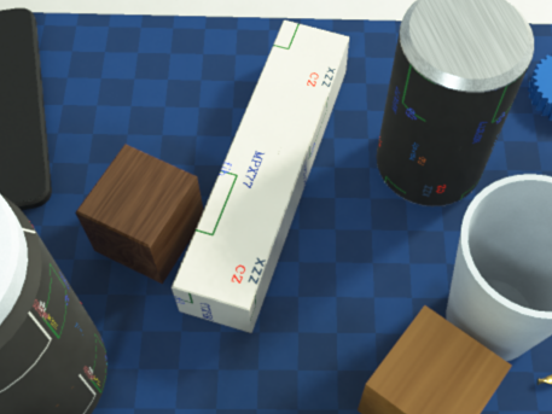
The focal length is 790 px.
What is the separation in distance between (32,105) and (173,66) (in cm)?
9.2

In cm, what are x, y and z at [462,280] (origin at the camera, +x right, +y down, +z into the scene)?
(8.8, 3.5, 37.1)

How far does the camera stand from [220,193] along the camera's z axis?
441mm

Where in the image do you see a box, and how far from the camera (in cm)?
(262, 179), 44.5 cm

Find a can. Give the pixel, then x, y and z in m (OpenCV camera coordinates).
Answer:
(451,92), at (0.083, -0.055, 0.375)

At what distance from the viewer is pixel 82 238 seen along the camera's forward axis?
0.469 metres

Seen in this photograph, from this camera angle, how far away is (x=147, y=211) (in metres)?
0.421

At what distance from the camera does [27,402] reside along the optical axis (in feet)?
1.135

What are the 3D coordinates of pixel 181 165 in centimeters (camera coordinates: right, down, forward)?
(-5.8, -2.5, 49.2)

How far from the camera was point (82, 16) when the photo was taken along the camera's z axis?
549 mm

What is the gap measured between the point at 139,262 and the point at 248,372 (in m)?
0.085

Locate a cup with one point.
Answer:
[530, 262]

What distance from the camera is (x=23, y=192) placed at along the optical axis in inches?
18.69

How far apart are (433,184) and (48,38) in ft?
0.904

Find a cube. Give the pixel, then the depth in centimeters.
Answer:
(431, 388), 37.2 centimeters

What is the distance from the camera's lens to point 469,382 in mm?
373

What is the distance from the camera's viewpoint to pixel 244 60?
530 millimetres
